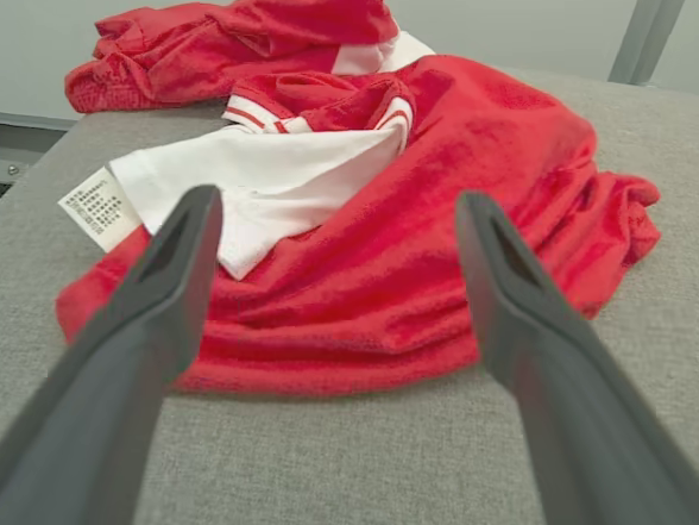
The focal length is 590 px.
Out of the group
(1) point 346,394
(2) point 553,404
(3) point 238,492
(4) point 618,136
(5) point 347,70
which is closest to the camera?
(2) point 553,404

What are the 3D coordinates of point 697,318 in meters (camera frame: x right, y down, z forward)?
(0.155, 0.024, 0.272)

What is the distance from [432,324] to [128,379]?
161 mm

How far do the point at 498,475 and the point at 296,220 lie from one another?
0.409 ft

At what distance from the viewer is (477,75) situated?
308 mm

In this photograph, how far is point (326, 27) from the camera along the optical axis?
1.077 feet

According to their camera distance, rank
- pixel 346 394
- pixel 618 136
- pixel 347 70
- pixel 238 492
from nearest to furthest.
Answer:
1. pixel 238 492
2. pixel 346 394
3. pixel 347 70
4. pixel 618 136

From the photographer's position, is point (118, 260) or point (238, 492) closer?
point (238, 492)

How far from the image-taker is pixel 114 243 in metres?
0.245

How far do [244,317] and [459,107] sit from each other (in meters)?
0.140

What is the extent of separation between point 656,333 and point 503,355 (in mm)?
210

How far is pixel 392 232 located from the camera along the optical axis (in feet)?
0.787

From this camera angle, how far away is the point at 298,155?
0.250m

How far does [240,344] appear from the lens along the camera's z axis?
219mm

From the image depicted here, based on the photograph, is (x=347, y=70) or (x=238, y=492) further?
(x=347, y=70)

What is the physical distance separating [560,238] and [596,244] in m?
0.030

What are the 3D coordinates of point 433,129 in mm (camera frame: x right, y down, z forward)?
(37, -58, 252)

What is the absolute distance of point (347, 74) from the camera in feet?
1.156

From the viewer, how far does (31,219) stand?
0.294 meters

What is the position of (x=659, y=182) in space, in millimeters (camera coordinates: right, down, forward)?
(181, -47, 345)

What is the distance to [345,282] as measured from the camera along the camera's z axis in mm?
227

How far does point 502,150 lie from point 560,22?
0.552 m

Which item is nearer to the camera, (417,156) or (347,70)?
(417,156)
